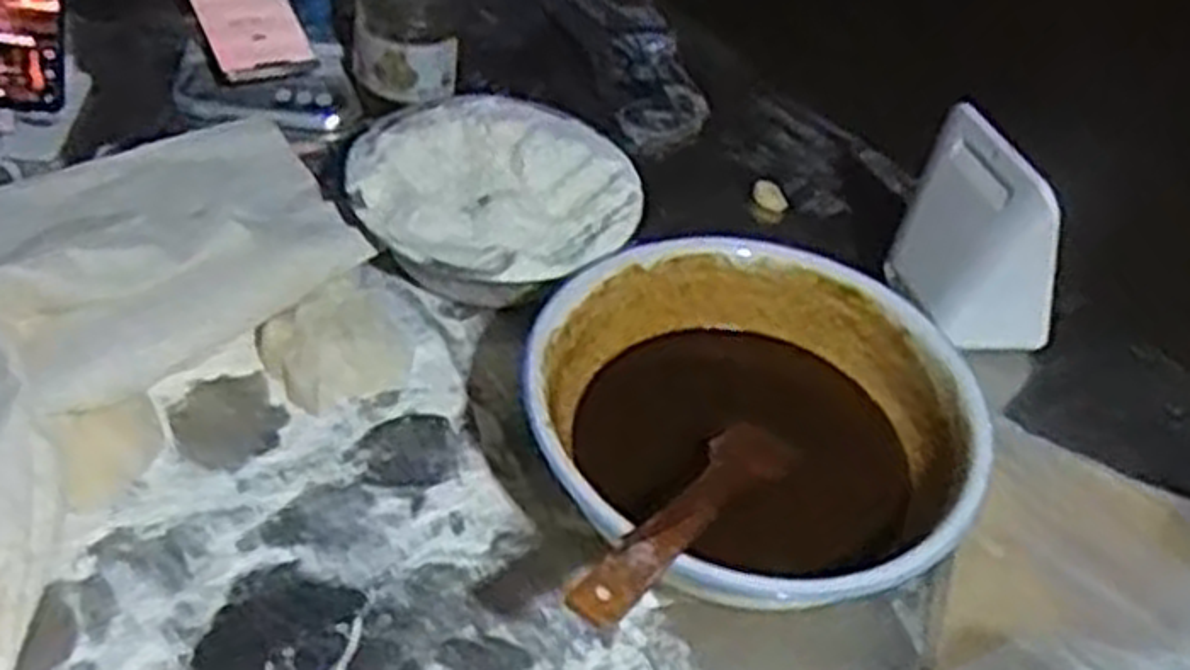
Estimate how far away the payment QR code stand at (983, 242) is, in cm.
79.3
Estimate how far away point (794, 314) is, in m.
0.66
